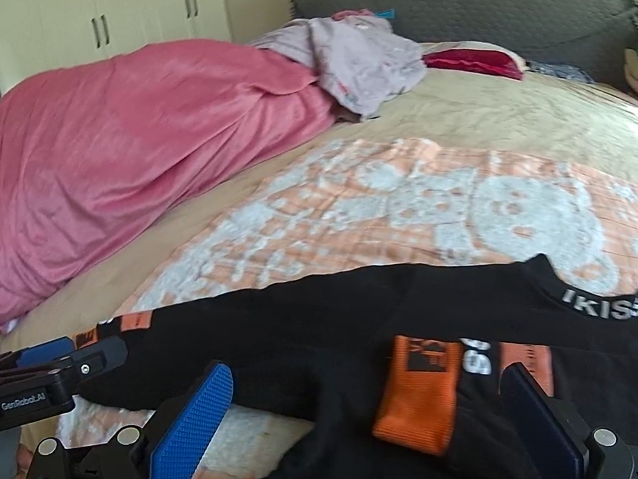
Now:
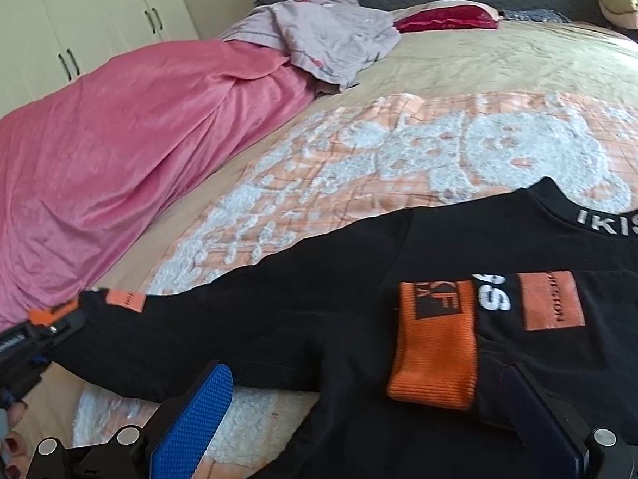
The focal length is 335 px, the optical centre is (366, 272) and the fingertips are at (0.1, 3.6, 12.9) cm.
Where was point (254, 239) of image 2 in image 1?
[262, 262]
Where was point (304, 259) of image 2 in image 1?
[307, 294]
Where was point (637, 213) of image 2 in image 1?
[619, 299]
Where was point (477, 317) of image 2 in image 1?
[460, 377]
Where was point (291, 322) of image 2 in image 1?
[291, 354]
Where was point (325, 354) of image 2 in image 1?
[321, 388]
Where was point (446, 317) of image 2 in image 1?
[432, 373]
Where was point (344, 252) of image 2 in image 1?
[346, 295]
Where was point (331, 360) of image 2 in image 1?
[326, 395]
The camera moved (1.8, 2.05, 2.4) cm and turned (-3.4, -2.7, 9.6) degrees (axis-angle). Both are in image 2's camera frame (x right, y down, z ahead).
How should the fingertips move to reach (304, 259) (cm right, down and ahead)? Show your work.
Match in image 1: (307, 294)
Lens distortion: small
Without the rotation = (307, 294) rotated by (3.4, 2.7, -9.6) degrees = (326, 282)
Shift in y = 282 − 259 = 23 px
Pixels from centre = 282 − 272 = 10 px
Depth = (focal length × move down − pixels from centre × move ahead) ÷ shift = (335 × 2.05 − 10 × 2.4) ÷ 23 = (686.75 − 24) ÷ 23 = 662.75 ÷ 23 = 28.8 cm
Right of the camera ≈ -5.5 cm
Down from the camera ≈ -1.1 cm
Offset = (right, down, depth) − fingertips = (-5.5, -1.1, 28.8) − (0.1, 3.6, 12.9) = (-5.6, -4.7, 15.9) cm
Between the fingers? no
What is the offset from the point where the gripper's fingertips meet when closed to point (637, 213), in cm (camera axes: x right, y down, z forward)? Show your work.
Match in image 1: (619, 299)
Lens distortion: too large to triangulate
Depth by eye ≈ 21.5 cm
Right of the camera ≈ 23.5 cm
Down from the camera ≈ -5.1 cm
Offset = (right, down, depth) − fingertips = (23.5, -5.1, 21.5) − (0.1, 3.6, 12.9) = (23.4, -8.7, 8.6) cm
Between the fingers? no
